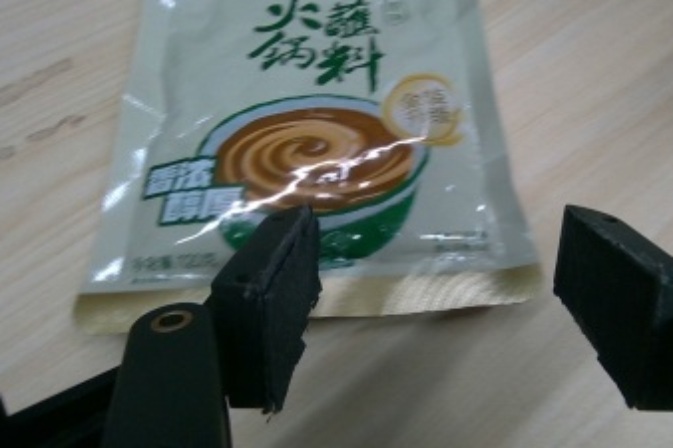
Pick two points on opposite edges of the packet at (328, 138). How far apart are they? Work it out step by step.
True size: about 13.1 cm
Endpoints: (116, 151), (500, 129)
Size in the image = sqrt((500 - 116)^2 + (151 - 129)^2) = 385 px
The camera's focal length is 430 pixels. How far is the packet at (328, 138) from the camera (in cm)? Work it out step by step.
Depth = focal length * true size / size in the image = 430 * 13.1 / 385 = 14.6 cm
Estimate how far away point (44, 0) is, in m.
0.175
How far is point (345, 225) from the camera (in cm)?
12.9
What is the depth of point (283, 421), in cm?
11.7
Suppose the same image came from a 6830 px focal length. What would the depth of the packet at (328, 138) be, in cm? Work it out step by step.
Depth = focal length * true size / size in the image = 6830 * 13.1 / 385 = 232.4 cm
